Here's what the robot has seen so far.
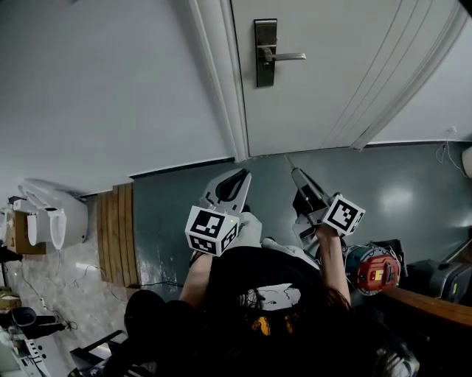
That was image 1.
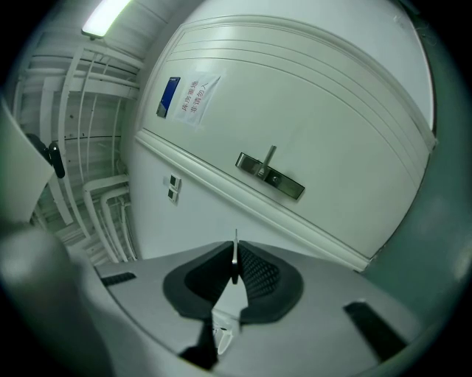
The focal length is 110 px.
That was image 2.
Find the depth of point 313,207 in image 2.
459 mm
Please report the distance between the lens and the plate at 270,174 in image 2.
480 mm
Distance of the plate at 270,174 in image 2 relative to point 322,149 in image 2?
251 mm
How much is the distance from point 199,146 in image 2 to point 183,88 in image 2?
389 mm
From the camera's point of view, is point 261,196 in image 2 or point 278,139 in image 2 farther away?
Point 261,196 in image 2
